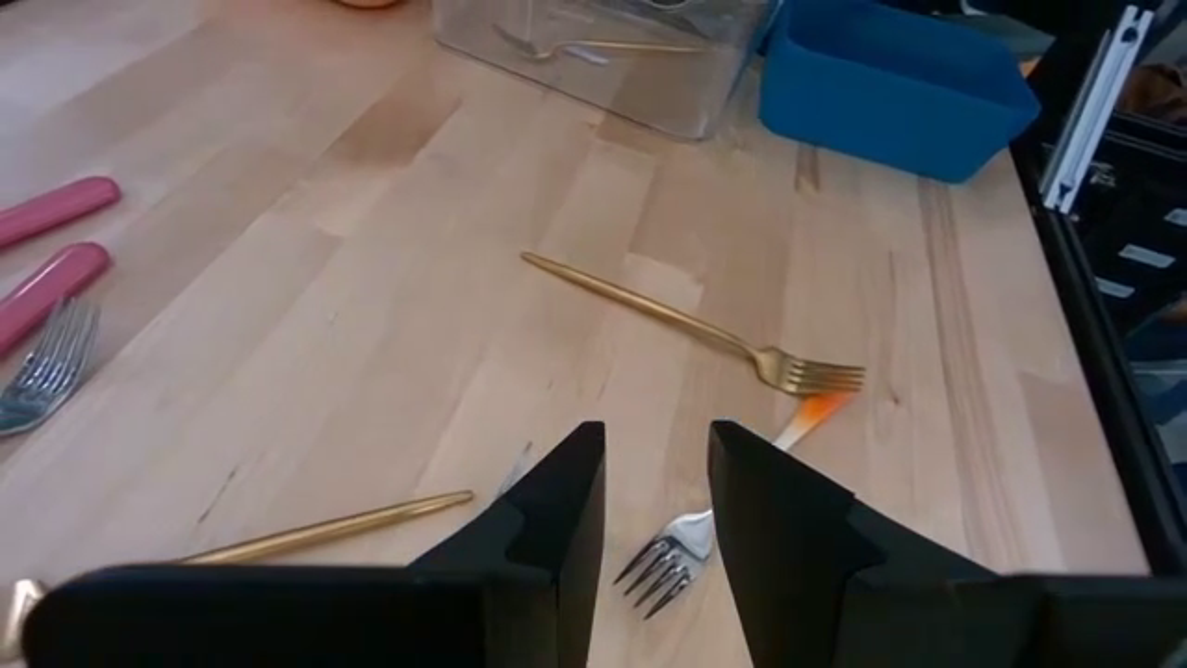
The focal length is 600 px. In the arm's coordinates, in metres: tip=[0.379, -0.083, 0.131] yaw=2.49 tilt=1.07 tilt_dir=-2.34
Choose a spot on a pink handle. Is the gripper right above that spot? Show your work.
Pink handle: at (76, 266)
Going straight down, the gripper lands at: (547, 641)
Gap right in the image: about -0.222 m
Gap up in the image: about 0.141 m
Image right, in the arm's axes = (cos(yaw), sin(yaw)) = (cos(2.49), sin(2.49)) = (-0.795, 0.606)
Image up, in the arm's axes = (-sin(yaw), cos(yaw)) = (-0.606, -0.795)
Move = gap right * image right + gap up * image up = -0.222 * (-0.795, 0.606) + 0.141 * (-0.606, -0.795) = (0.091, -0.247) m
New position = tip + move = (0.379, -0.083) + (0.091, -0.247) = (0.470, -0.330) m
Distance to move = sqrt(0.091^2 + (-0.247)^2) = 0.263 m
Lined up (within 0.02 m)? 0.263 >= 0.02, so no
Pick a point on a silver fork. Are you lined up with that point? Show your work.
Silver fork: at (47, 381)
Going straight down, the gripper lands at: (547, 641)
Gap right in the image: about -0.206 m
Gap up in the image: about 0.083 m
Image right, in the arm's axes = (cos(yaw), sin(yaw)) = (cos(2.49), sin(2.49)) = (-0.795, 0.606)
Image up, in the arm's axes = (-sin(yaw), cos(yaw)) = (-0.606, -0.795)
Move = gap right * image right + gap up * image up = -0.206 * (-0.795, 0.606) + 0.083 * (-0.606, -0.795) = (0.113, -0.191) m
New position = tip + move = (0.379, -0.083) + (0.113, -0.191) = (0.492, -0.274) m
Distance to move = sqrt(0.113^2 + (-0.191)^2) = 0.222 m
Lined up (within 0.02 m)? 0.222 >= 0.02, so no
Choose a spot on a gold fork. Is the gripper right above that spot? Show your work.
Gold fork: at (802, 377)
Going straight down, the gripper lands at: (547, 641)
Gap right in the image: about 0.122 m
Gap up in the image: about 0.127 m
Image right, in the arm's axes = (cos(yaw), sin(yaw)) = (cos(2.49), sin(2.49)) = (-0.795, 0.606)
Image up, in the arm's axes = (-sin(yaw), cos(yaw)) = (-0.606, -0.795)
Move = gap right * image right + gap up * image up = 0.122 * (-0.795, 0.606) + 0.127 * (-0.606, -0.795) = (-0.174, -0.027) m
New position = tip + move = (0.379, -0.083) + (-0.174, -0.027) = (0.205, -0.110) m
Distance to move = sqrt((-0.174)^2 + (-0.027)^2) = 0.176 m
Lined up (within 0.02 m)? 0.176 >= 0.02, so no
